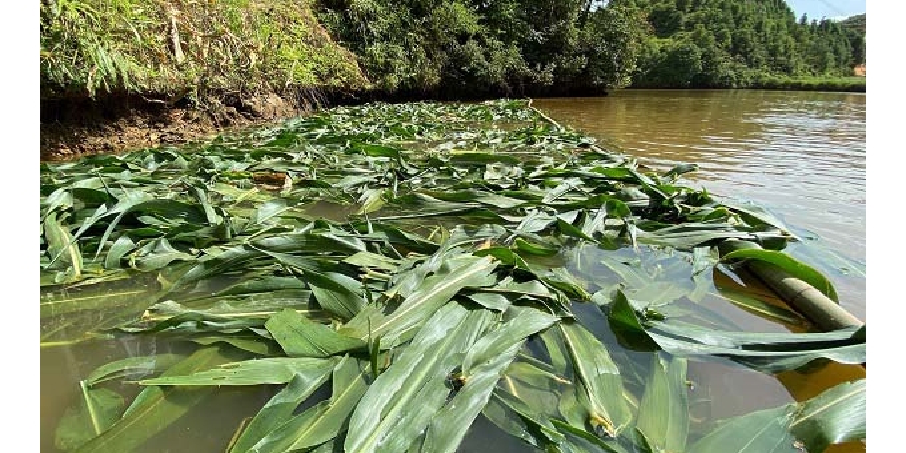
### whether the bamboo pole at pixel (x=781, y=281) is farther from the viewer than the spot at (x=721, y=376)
yes

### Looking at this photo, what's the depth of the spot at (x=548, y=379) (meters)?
2.302 m

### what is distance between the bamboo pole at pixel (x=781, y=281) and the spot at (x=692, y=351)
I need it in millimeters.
907 mm

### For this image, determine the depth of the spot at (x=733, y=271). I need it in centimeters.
336.1 cm

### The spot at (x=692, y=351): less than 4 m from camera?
yes

